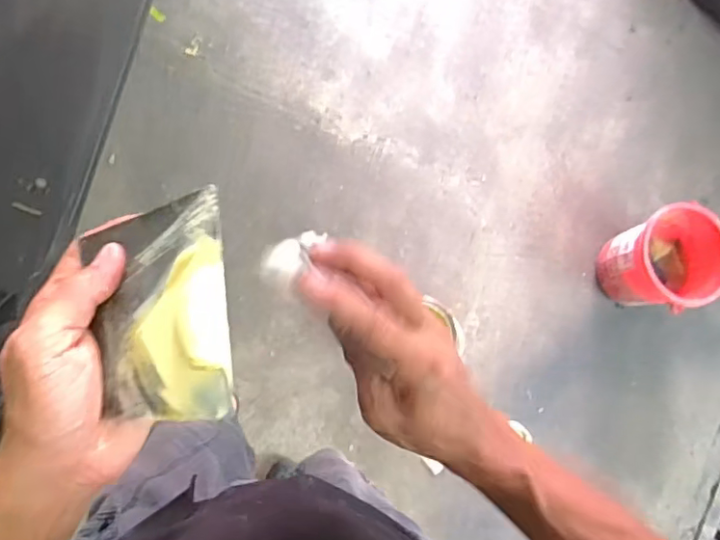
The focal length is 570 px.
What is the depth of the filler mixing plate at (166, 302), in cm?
30.0
